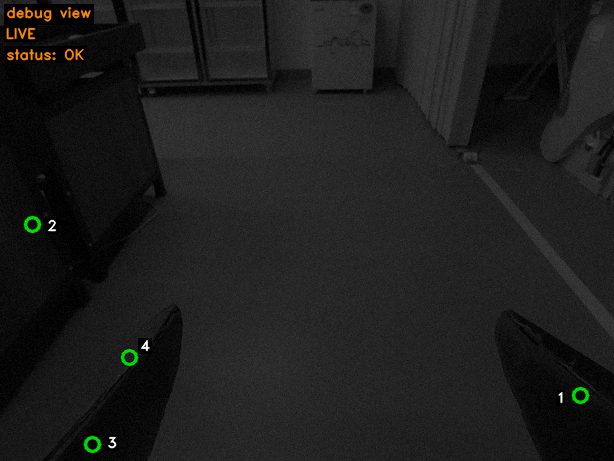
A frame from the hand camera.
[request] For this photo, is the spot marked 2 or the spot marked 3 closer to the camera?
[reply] spot marked 3
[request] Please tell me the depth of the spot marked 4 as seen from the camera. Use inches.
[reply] 3.0
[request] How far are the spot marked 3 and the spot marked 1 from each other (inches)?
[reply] 3.5
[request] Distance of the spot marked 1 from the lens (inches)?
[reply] 2.8
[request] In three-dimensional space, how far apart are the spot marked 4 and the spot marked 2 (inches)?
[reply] 44.9
